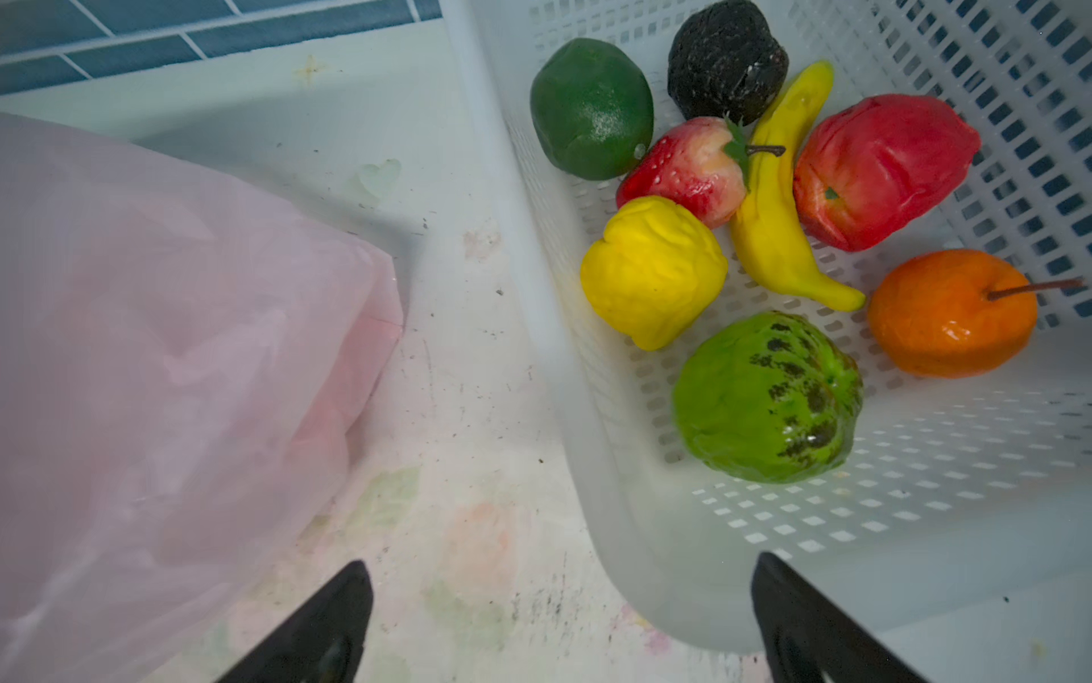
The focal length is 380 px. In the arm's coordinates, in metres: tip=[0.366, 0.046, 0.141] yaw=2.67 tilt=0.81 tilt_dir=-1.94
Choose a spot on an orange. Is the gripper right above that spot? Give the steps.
Orange: pixel (951, 315)
Where the gripper would land: (573, 529)
Error right in the picture ≈ 0.179 m
Error up in the picture ≈ 0.092 m
Picture right, in the arm's axes = (cos(yaw), sin(yaw)) = (cos(2.67), sin(2.67)) = (-0.891, 0.454)
Picture up, in the arm's axes = (-sin(yaw), cos(yaw)) = (-0.454, -0.891)
Move = error right × picture right + error up × picture up = 0.179 × (-0.891, 0.454) + 0.092 × (-0.454, -0.891) = (-0.201, -0.001) m
New position = tip + move = (0.366, 0.046) + (-0.201, -0.001) = (0.165, 0.045) m
Length of the move = √((-0.201)² + (-0.001)²) = 0.201 m
Lined up (within 0.02 m)? 0.201 ≥ 0.02, so no
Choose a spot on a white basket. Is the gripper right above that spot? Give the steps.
White basket: pixel (591, 472)
Where the gripper would land: (573, 529)
Error right in the picture ≈ 0.010 m
Error up in the picture ≈ 0.022 m
Picture right, in the arm's axes = (cos(yaw), sin(yaw)) = (cos(2.67), sin(2.67)) = (-0.891, 0.454)
Picture up, in the arm's axes = (-sin(yaw), cos(yaw)) = (-0.454, -0.891)
Move = error right × picture right + error up × picture up = 0.010 × (-0.891, 0.454) + 0.022 × (-0.454, -0.891) = (-0.019, -0.015) m
New position = tip + move = (0.366, 0.046) + (-0.019, -0.015) = (0.347, 0.031) m
Length of the move = √((-0.019)² + (-0.015)²) = 0.024 m
Lined up (within 0.02 m)? 0.024 ≥ 0.02, so no
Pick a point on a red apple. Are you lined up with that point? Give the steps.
Red apple: pixel (881, 168)
Where the gripper would land: (573, 529)
Error right in the picture ≈ 0.153 m
Error up in the picture ≈ 0.156 m
Picture right, in the arm's axes = (cos(yaw), sin(yaw)) = (cos(2.67), sin(2.67)) = (-0.891, 0.454)
Picture up, in the arm's axes = (-sin(yaw), cos(yaw)) = (-0.454, -0.891)
Move = error right × picture right + error up × picture up = 0.153 × (-0.891, 0.454) + 0.156 × (-0.454, -0.891) = (-0.207, -0.070) m
New position = tip + move = (0.366, 0.046) + (-0.207, -0.070) = (0.159, -0.024) m
Length of the move = √((-0.207)² + (-0.070)²) = 0.219 m
Lined up (within 0.02 m)? 0.219 ≥ 0.02, so no
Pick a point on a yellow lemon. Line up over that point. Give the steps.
Yellow lemon: pixel (653, 268)
Where the gripper would land: (573, 529)
Error right in the picture ≈ 0.041 m
Error up in the picture ≈ 0.107 m
Picture right, in the arm's axes = (cos(yaw), sin(yaw)) = (cos(2.67), sin(2.67)) = (-0.891, 0.454)
Picture up, in the arm's axes = (-sin(yaw), cos(yaw)) = (-0.454, -0.891)
Move = error right × picture right + error up × picture up = 0.041 × (-0.891, 0.454) + 0.107 × (-0.454, -0.891) = (-0.085, -0.077) m
New position = tip + move = (0.366, 0.046) + (-0.085, -0.077) = (0.281, -0.031) m
Length of the move = √((-0.085)² + (-0.077)²) = 0.115 m
Already lined up (within 0.02 m)? 0.115 ≥ 0.02, so no
